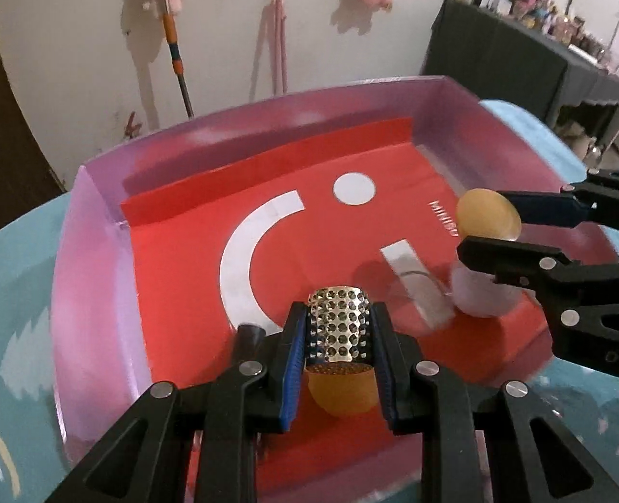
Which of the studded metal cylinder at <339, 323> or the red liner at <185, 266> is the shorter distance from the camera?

The studded metal cylinder.

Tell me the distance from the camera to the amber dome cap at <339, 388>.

13.3cm.

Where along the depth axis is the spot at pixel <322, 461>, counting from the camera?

12.6cm.

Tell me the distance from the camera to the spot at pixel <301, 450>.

13.0cm.

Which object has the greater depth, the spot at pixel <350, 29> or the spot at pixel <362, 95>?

The spot at pixel <350, 29>.

